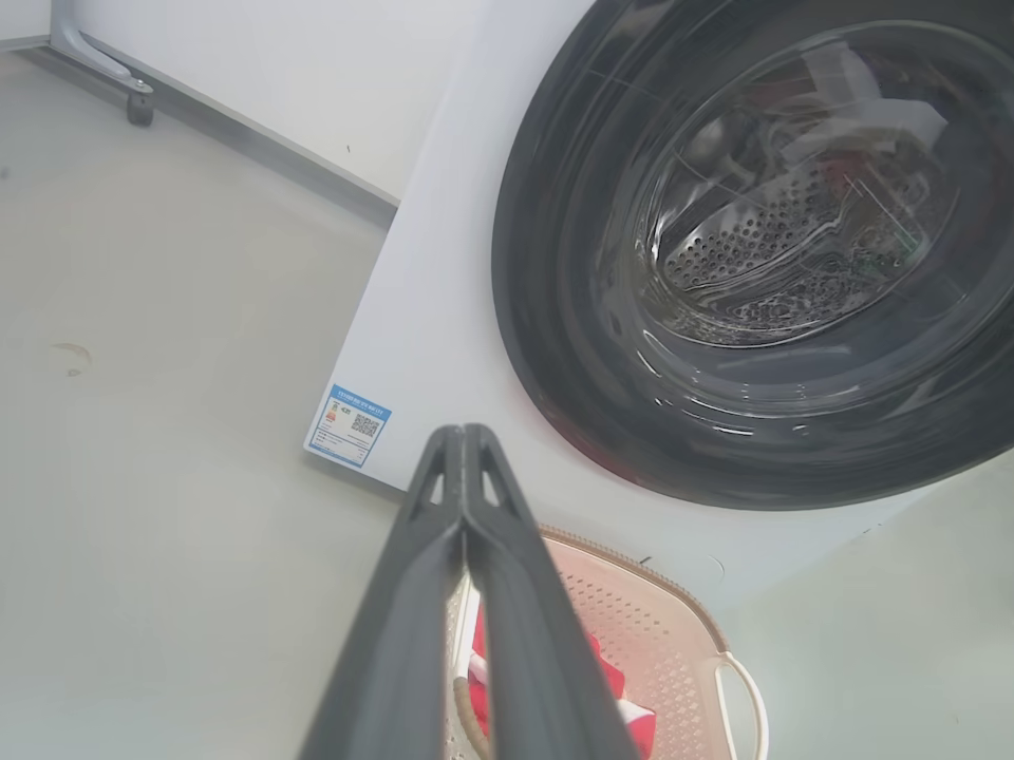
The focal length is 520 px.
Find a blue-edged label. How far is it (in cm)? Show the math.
Pixel: (351, 423)
Opposite edges: (321, 415), (375, 441)
Size in the image = √((375 - 321)² + (441 - 415)²) = 60 px
Actual size ≈ 6.7 cm
Distance from the camera = focal length · actual size / size in the image = 520 · 6.7 / 60 = 58.1 cm
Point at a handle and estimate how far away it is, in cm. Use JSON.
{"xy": [731, 663], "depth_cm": 51.3}
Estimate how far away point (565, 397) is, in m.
0.454
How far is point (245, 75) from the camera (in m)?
1.004
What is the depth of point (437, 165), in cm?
38.2
